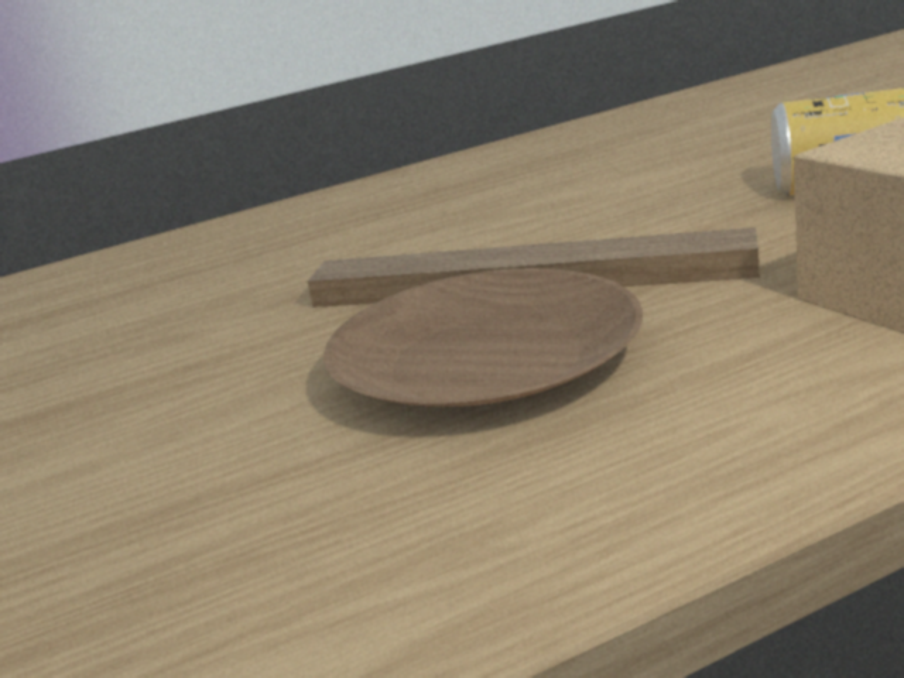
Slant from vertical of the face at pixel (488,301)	63°
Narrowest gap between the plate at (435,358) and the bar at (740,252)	8 mm
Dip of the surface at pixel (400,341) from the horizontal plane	25°
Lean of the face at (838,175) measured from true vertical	0°
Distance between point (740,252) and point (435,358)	159 mm
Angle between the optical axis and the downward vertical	67°
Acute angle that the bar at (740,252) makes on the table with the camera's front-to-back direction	74°
